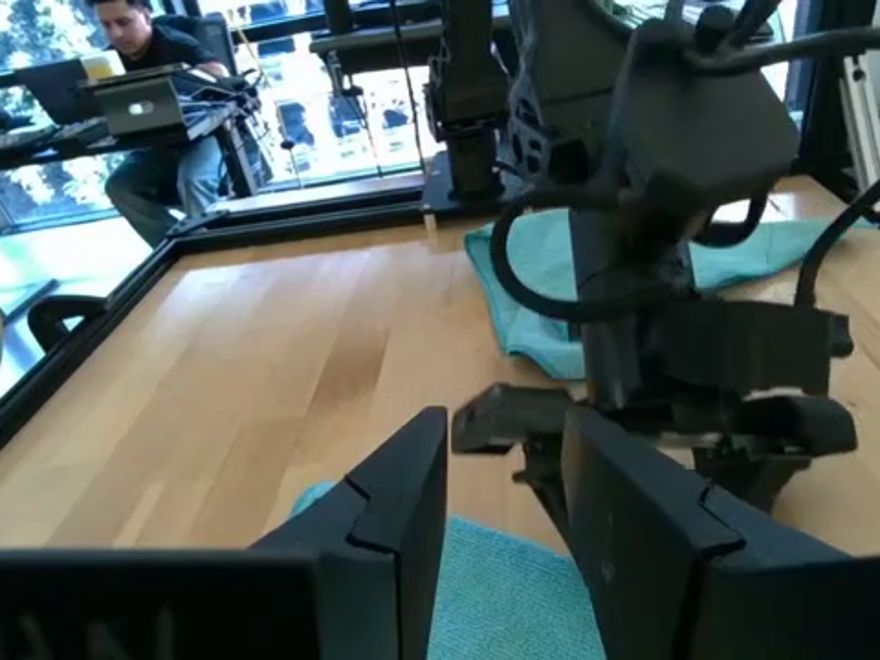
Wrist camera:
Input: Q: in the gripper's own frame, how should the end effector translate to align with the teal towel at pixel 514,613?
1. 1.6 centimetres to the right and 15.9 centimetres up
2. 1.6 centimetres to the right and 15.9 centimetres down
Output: 2. 1.6 centimetres to the right and 15.9 centimetres down
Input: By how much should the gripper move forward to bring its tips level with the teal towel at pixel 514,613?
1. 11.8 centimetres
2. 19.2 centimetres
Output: 1. 11.8 centimetres
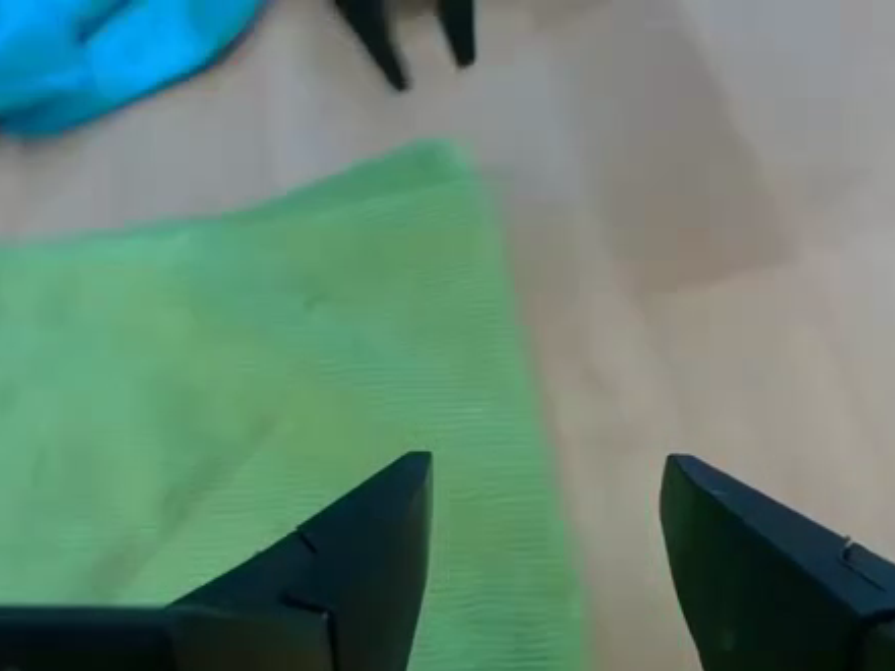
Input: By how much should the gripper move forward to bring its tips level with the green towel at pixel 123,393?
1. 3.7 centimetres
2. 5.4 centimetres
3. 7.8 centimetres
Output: 3. 7.8 centimetres
